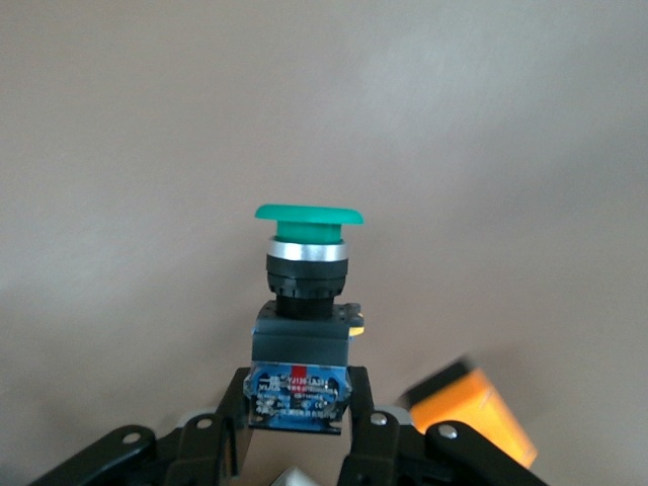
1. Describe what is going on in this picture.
A black two-fingered gripper holds a push-button switch with a wide green top, a silver ring and a black body with a blue-tinted clear section at the bottom. Behind the gripper's right finger, an orange and black object lies on a plain, greyish-beige surface. The surface is otherwise mostly empty.
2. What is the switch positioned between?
The switch is between the two black fingers of the gripper.
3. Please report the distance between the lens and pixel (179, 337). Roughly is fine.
0.38 meters
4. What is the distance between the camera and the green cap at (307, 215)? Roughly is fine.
0.13 meters
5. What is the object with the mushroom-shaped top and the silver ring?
a push-button switch
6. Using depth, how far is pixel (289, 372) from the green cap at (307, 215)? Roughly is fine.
0.05 meters
